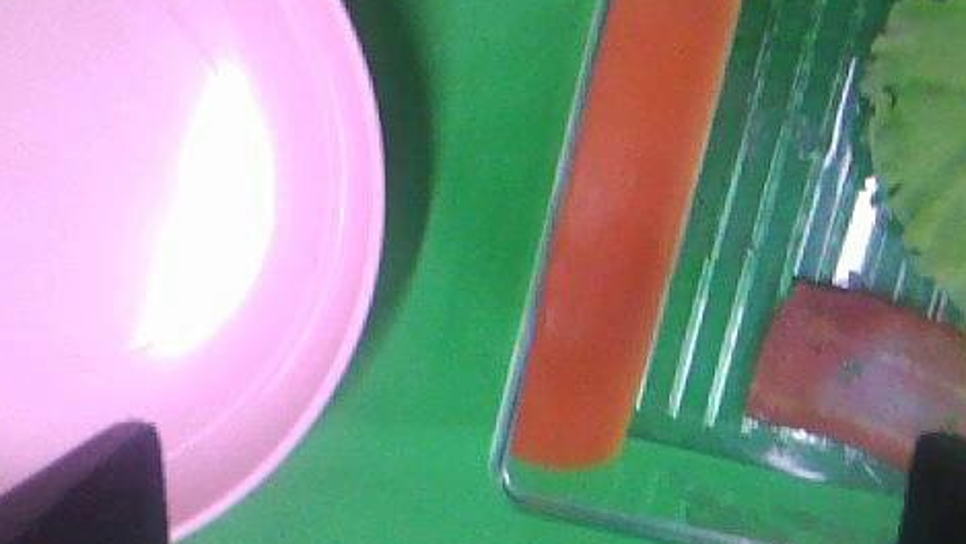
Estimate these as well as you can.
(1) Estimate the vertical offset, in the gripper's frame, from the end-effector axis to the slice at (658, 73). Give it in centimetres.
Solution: up: 4.1 centimeters
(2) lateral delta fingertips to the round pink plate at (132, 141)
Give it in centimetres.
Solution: left: 10.0 centimeters
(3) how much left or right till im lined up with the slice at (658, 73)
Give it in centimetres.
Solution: right: 1.8 centimeters
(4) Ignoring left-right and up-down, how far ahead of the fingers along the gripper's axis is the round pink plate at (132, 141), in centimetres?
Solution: 15.2 centimeters
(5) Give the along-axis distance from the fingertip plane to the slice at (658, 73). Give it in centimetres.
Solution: 4.6 centimeters
